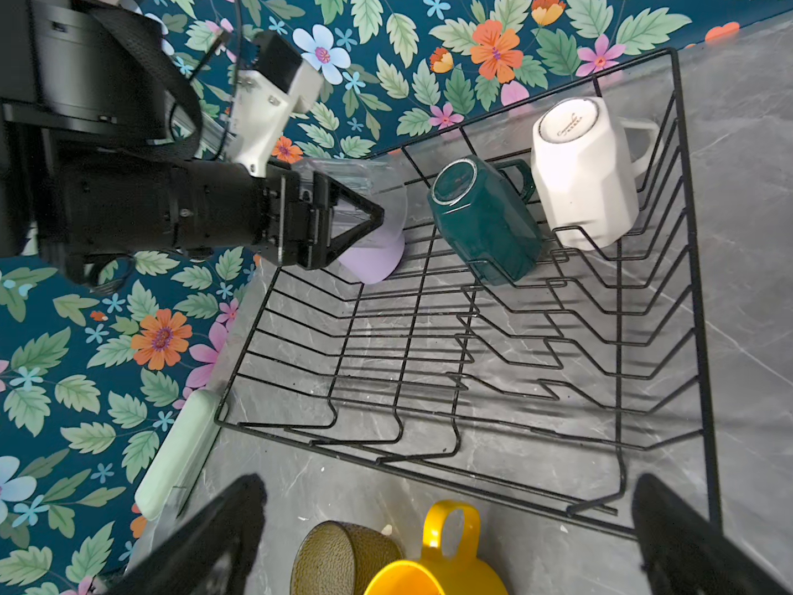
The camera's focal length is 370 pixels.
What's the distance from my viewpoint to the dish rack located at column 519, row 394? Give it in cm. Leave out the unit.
33.1
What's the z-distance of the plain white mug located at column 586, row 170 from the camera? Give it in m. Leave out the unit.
0.286
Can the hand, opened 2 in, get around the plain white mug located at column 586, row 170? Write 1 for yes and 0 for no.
0
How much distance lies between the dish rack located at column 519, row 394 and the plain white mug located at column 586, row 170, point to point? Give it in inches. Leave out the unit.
7.2
